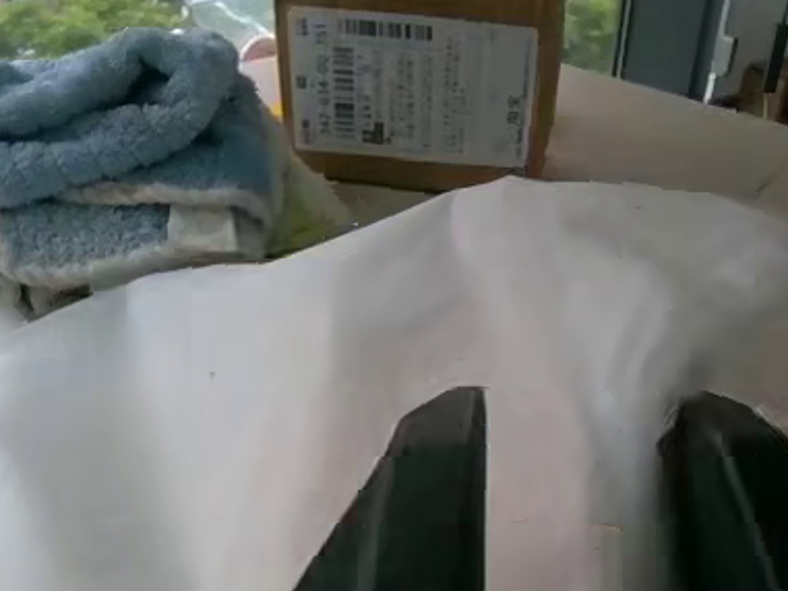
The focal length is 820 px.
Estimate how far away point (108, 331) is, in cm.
23.3
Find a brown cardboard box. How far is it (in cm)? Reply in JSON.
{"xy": [418, 5], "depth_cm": 38.4}
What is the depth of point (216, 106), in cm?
30.6
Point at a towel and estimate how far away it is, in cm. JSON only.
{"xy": [125, 160], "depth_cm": 29.7}
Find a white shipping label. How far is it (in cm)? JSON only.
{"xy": [387, 83], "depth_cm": 40.4}
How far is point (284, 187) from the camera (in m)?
0.344
